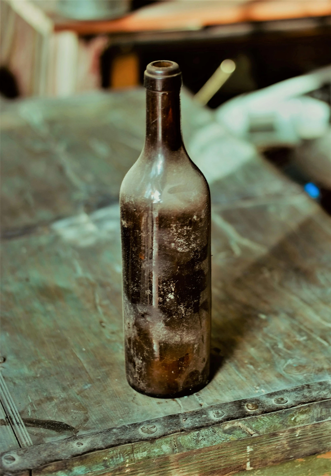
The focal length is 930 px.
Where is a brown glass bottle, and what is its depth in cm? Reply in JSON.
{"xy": [165, 251], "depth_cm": 79.4}
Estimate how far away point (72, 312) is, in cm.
99.8
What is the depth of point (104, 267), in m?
1.100
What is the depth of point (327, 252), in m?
1.116
